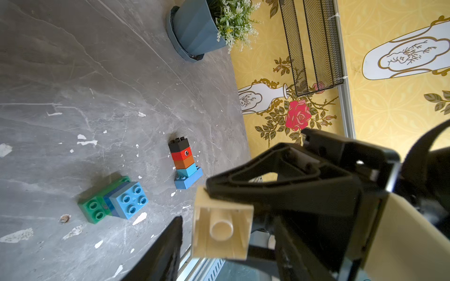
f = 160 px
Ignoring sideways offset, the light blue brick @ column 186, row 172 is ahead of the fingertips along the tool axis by 8.5 inches.
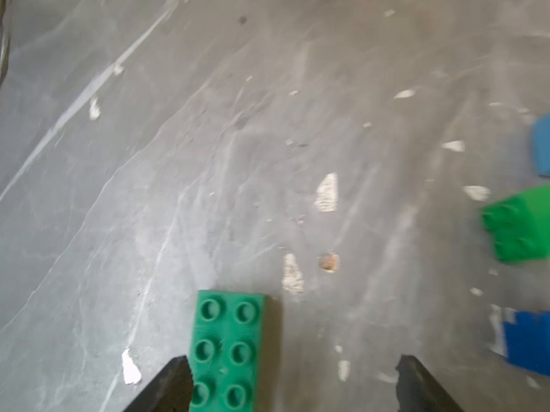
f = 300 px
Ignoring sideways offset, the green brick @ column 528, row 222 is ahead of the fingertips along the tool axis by 2.6 inches.
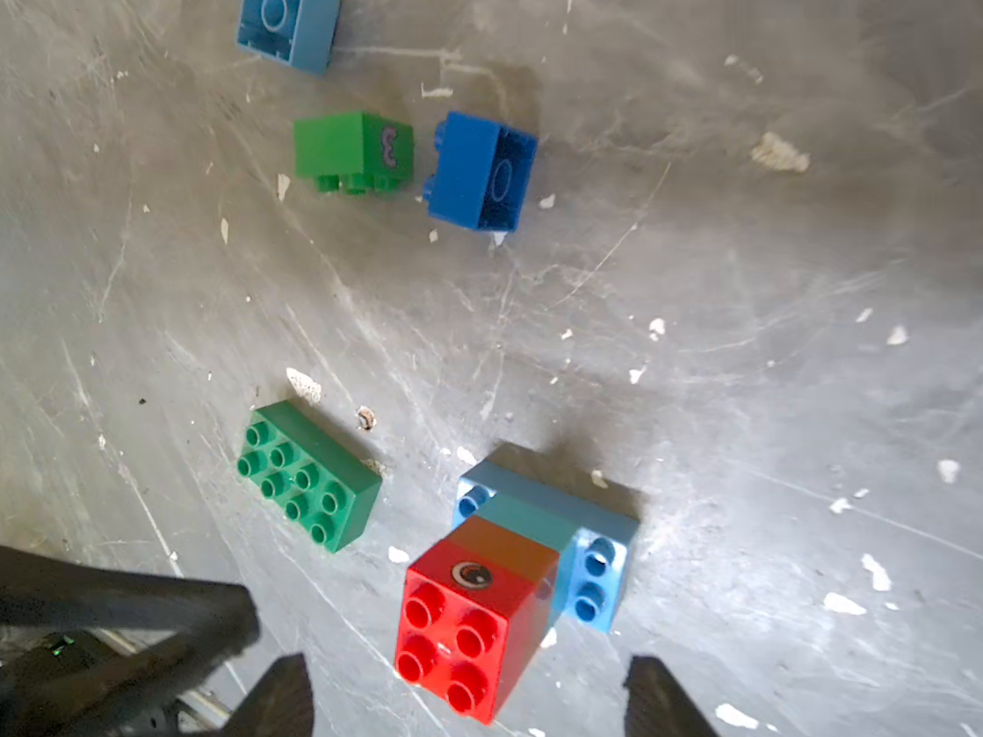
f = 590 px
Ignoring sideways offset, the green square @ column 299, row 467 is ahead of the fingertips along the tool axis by 5.8 inches.
